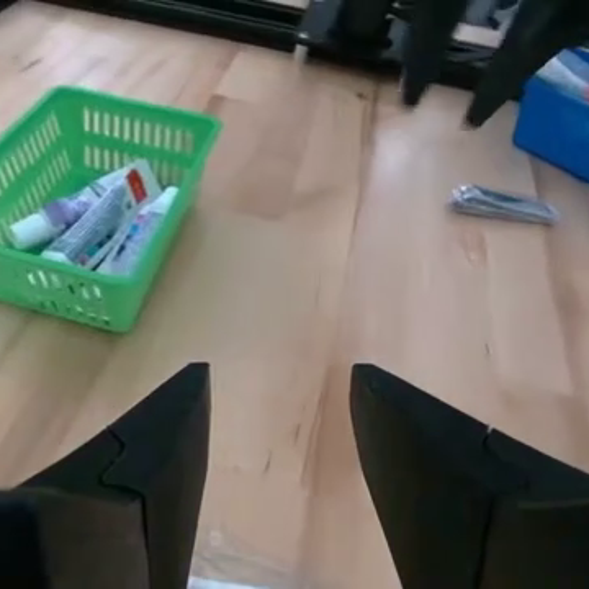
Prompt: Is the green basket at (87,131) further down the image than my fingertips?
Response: No.

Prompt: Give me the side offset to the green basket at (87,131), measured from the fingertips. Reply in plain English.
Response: It comes to 11.0 cm to the left.

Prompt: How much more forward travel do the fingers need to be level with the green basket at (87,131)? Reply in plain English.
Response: It's 27.3 cm.

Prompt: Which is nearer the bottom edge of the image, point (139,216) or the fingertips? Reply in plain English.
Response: The fingertips are closer to the bottom edge than point (139,216).

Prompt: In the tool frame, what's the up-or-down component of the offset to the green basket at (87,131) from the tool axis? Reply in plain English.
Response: 4.0 cm up relative to the gripper axis.

